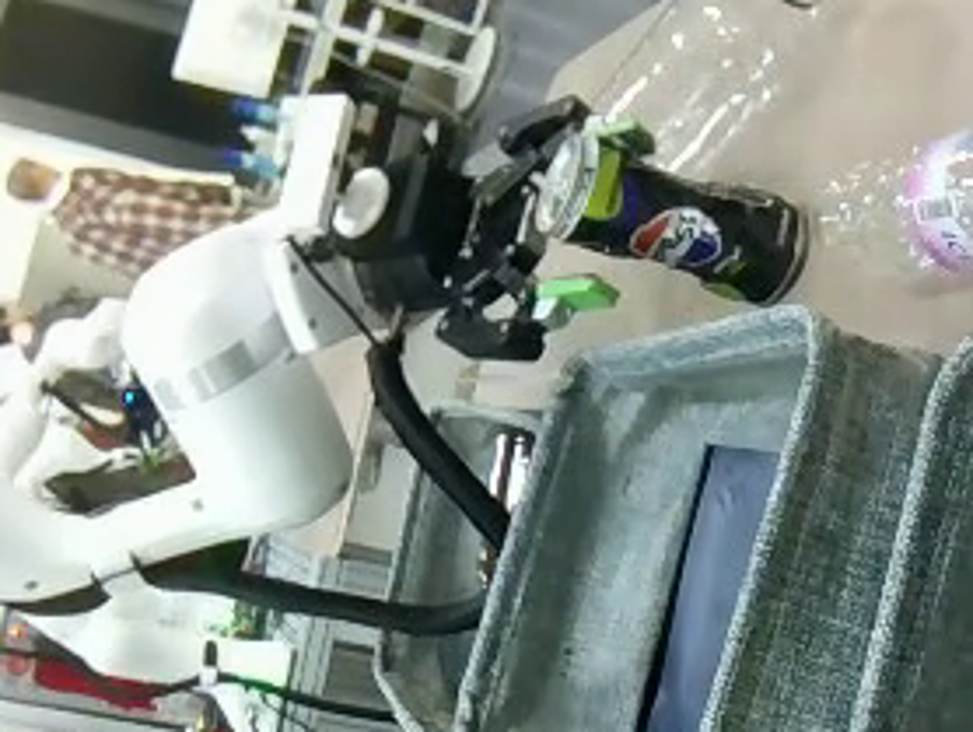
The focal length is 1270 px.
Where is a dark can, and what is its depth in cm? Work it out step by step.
Position in the image: (733, 239)
Opposite edges: (549, 163), (804, 261)
Apparent span = √((804 − 549)² + (261 − 163)²) = 273 px
Physical span ≈ 14.2 cm
Depth = focal length × physical span ÷ apparent span = 1270 × 14.2 ÷ 273 = 66.1 cm
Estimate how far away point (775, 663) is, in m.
0.42
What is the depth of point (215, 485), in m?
0.72
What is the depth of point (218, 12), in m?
4.58
